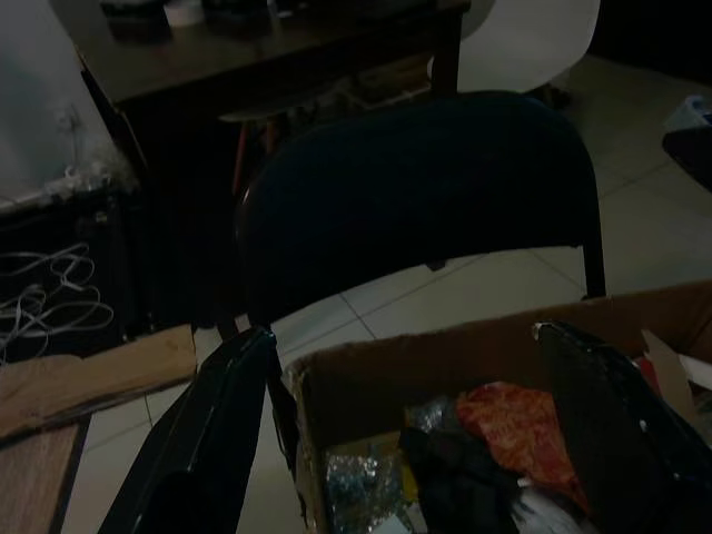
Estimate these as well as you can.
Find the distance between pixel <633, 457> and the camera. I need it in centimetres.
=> 7.2 centimetres
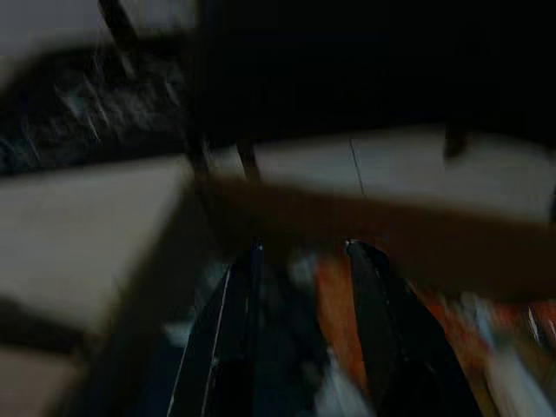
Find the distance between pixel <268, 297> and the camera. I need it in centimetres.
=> 32.7 centimetres
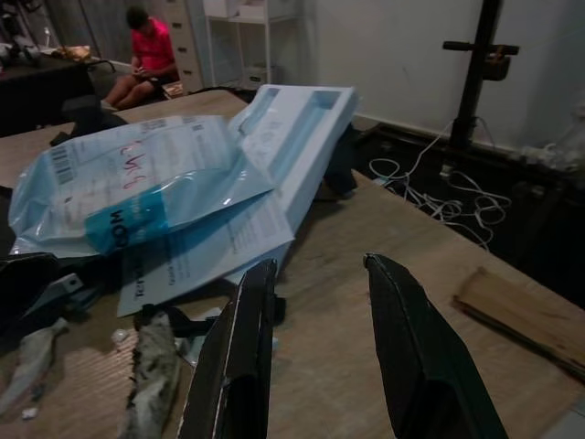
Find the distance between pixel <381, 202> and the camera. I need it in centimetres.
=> 35.3 centimetres
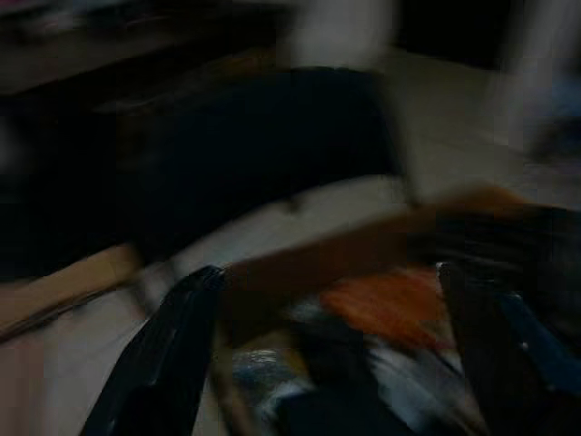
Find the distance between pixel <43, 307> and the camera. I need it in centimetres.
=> 24.0 centimetres
